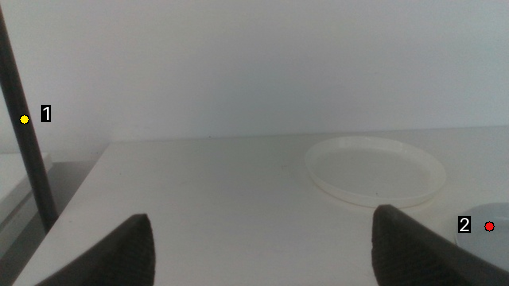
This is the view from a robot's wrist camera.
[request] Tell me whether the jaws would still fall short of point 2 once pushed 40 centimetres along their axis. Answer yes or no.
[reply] no
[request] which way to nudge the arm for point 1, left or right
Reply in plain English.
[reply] Going by the photo, left.
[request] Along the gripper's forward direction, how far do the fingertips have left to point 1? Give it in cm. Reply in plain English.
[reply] 27.9 centimetres more.
